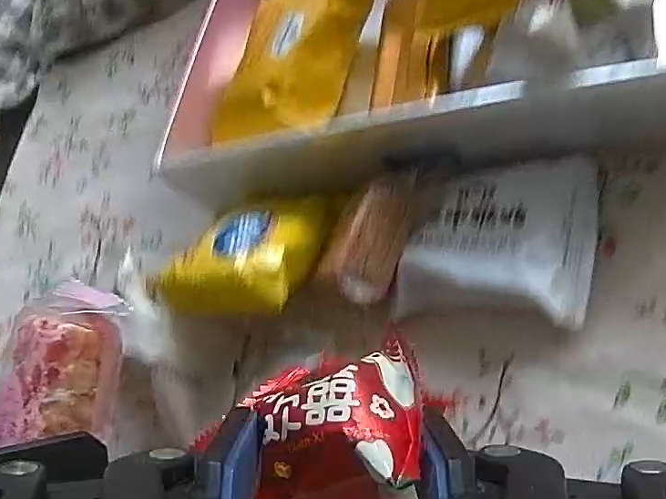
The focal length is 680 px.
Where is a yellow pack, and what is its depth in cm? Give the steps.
Pixel: (305, 28)
Opposite edges: (249, 34), (349, 70)
Span in the image = √((349 - 249)² + (70 - 34)²) = 106 px
Actual span ≈ 5.0 cm
Distance from the camera = focal length · actual span / span in the image = 680 · 5.0 / 106 = 32.1 cm
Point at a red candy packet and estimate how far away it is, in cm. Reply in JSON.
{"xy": [341, 422], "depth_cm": 12.0}
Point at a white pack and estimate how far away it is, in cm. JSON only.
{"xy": [513, 234], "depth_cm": 22.5}
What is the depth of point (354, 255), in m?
0.240
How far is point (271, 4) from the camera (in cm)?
31.3
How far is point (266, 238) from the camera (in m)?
0.256
